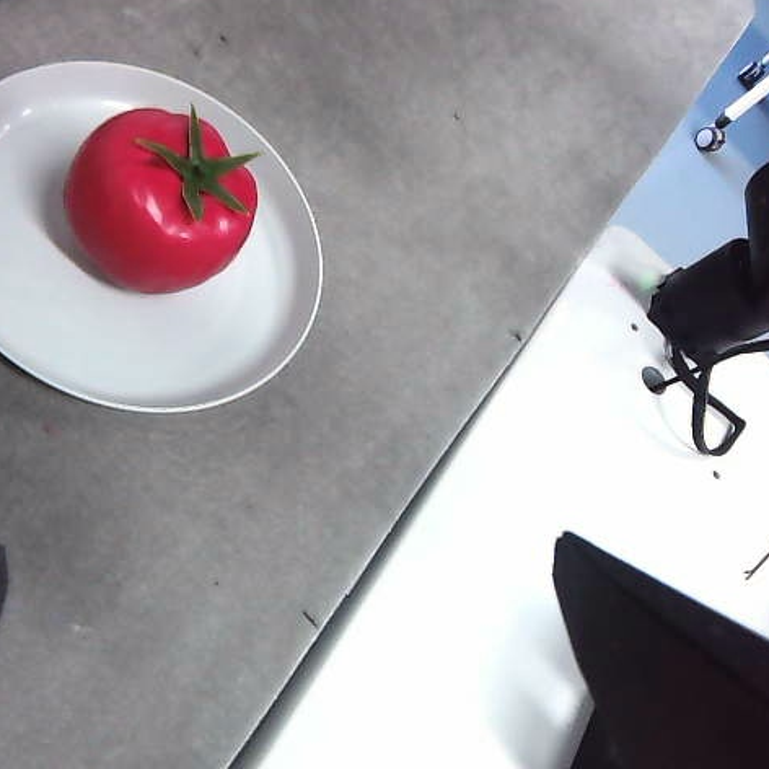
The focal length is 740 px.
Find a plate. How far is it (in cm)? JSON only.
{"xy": [193, 349], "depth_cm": 35.4}
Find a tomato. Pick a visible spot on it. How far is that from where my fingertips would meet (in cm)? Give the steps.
Where the fingertips would meet: at (288, 556), depth ≈ 12.3 cm
Tomato: at (160, 206), depth ≈ 31.0 cm
Forward = object depth - fingertip depth = 31.0 - 12.3 = 18.7 cm
Right of the fingertips ≈ -5.2 cm
Down from the fingertips ≈ -10.2 cm
Straight-line distance = sqrt(forward^2 + right^2 + down^2) = sqrt(18.7^2 + (-5.2)^2 + (-10.2)^2) = 21.9 cm
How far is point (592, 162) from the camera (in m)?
0.55
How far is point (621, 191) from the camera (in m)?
0.55
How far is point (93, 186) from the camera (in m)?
0.31
